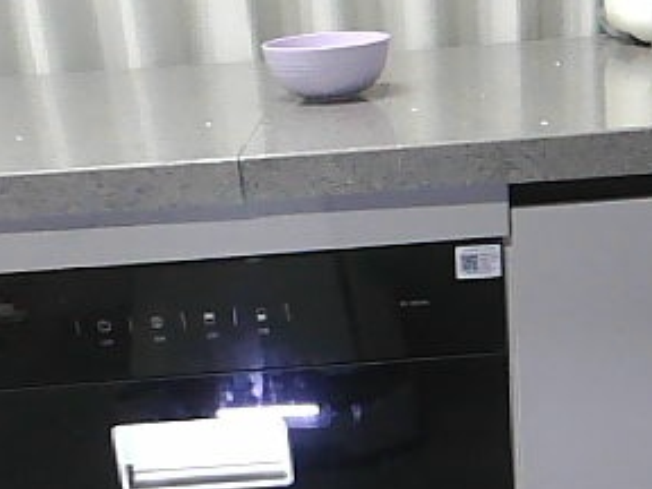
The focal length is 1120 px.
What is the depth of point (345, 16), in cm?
150.6
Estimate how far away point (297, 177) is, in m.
0.941
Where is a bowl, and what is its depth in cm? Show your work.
Position in the image: (322, 66)
Edges: (268, 65), (383, 65)
Size in pixels = 383 - 268 = 115 px
Real size ≈ 11.6 cm
Distance = focal length * real size / size in pixels = 1120 * 11.6 / 115 = 113.0 cm
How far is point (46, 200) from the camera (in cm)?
94.5
